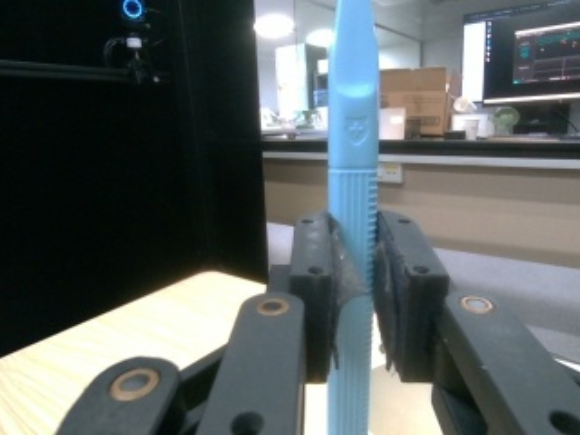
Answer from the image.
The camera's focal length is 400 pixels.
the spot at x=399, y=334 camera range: 7.8 cm
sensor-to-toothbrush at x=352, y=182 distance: 9.1 cm
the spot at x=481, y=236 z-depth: 125.0 cm
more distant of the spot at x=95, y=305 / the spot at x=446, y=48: the spot at x=446, y=48
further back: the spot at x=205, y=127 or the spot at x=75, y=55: the spot at x=205, y=127
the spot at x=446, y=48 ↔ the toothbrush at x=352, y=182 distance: 256.2 cm
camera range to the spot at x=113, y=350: 45.0 cm
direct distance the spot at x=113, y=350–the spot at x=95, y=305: 90.5 cm
